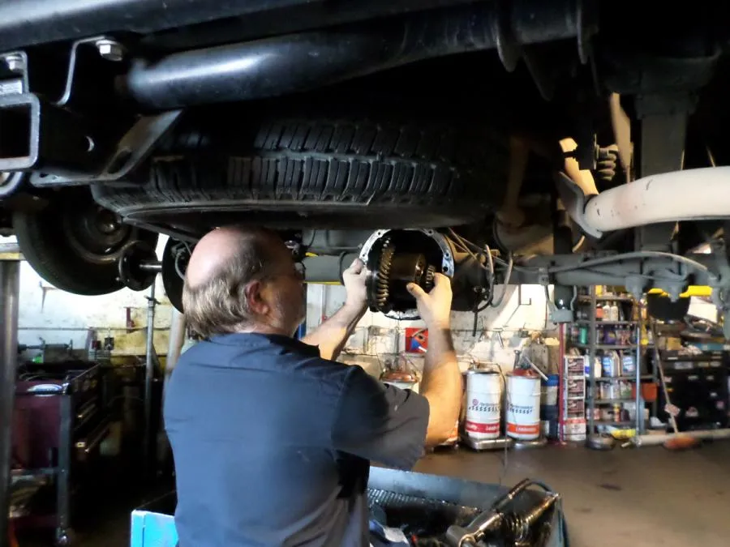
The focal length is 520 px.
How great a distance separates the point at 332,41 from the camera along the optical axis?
0.61 meters

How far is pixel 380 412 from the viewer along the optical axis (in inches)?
31.8

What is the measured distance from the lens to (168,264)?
1.68 m

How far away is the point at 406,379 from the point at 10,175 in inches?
161

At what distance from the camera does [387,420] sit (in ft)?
2.67

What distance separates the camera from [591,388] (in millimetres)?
5074

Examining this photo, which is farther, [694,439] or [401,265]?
[694,439]

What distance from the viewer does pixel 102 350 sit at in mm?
4418

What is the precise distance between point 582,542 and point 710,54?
9.53ft

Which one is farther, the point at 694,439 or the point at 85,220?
the point at 694,439

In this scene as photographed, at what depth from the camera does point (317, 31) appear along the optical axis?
2.01ft

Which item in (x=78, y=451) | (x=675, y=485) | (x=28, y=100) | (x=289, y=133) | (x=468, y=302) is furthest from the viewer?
(x=675, y=485)

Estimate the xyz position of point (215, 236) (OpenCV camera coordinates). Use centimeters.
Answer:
(-27, -7, 95)

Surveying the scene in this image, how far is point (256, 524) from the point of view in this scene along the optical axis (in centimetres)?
82

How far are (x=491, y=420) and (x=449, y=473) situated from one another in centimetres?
89

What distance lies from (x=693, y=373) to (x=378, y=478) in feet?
14.7

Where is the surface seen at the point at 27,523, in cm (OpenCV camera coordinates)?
(-188, 140, 290)

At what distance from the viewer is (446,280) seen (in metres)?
1.25

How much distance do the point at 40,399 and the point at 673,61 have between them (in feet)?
11.0

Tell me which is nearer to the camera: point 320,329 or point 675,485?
point 320,329

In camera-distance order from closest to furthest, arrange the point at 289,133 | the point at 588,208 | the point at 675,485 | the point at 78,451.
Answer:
the point at 289,133 → the point at 588,208 → the point at 78,451 → the point at 675,485

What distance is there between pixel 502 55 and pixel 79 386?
10.9 feet

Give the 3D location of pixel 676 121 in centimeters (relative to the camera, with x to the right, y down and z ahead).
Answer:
(57, -28, 95)
